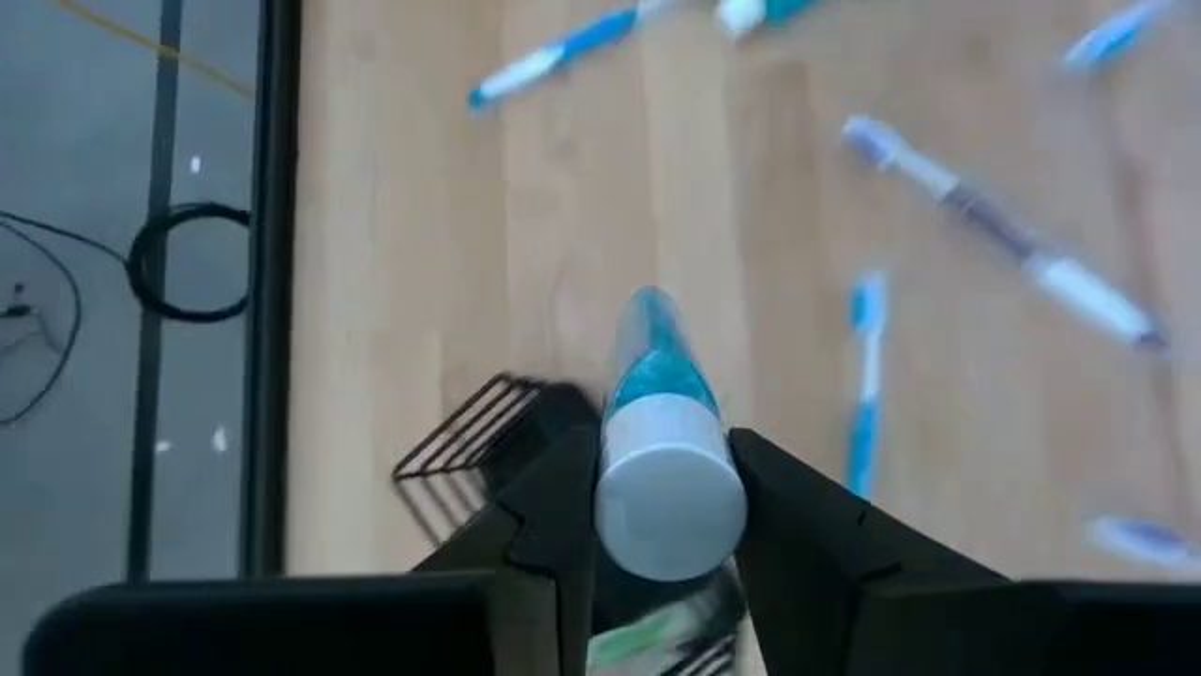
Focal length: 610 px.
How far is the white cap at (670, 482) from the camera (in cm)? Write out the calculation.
Physical span ≈ 2.7 cm
Opposite edges: (670, 395), (670, 581)
Span in pixels = 581 − 395 = 186 px
Distance = focal length × physical span / span in pixels = 610 × 2.7 / 186 = 8.9 cm
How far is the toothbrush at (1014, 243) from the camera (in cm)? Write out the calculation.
Physical span ≈ 19.0 cm
Opposite edges: (846, 122), (1164, 351)
Span in pixels = √((1164 − 846)² + (351 − 122)²) = 392 px
Distance = focal length × physical span / span in pixels = 610 × 19.0 / 392 = 29.6 cm
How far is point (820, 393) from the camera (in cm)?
32.1
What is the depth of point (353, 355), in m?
0.394
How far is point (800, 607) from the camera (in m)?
0.073
